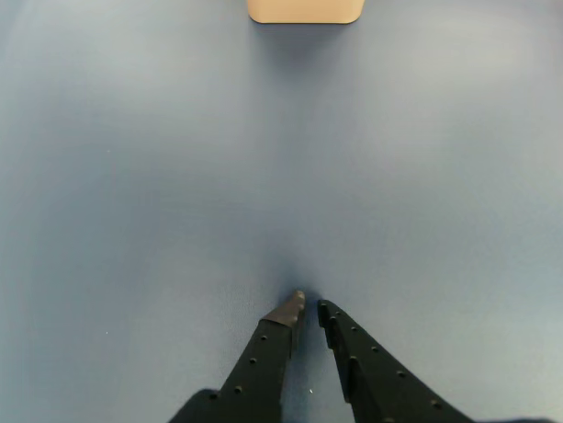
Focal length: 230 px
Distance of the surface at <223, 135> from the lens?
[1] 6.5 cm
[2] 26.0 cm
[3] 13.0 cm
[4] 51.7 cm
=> 3
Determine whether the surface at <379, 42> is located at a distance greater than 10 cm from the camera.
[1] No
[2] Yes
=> 2
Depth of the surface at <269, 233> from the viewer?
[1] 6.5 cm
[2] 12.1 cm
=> 2
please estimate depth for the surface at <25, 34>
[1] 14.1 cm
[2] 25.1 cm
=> 1
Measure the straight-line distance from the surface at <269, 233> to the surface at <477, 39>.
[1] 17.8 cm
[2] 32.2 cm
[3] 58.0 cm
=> 1
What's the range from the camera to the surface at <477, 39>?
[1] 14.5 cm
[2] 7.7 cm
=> 1
